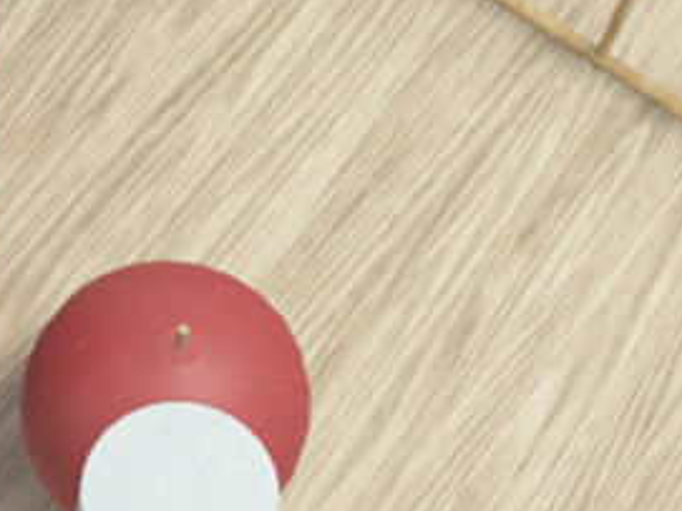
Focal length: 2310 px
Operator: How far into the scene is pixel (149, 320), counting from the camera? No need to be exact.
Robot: 620 mm
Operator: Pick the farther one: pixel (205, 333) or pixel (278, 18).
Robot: Pixel (278, 18)
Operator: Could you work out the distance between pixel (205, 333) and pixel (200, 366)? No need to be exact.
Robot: 10 mm
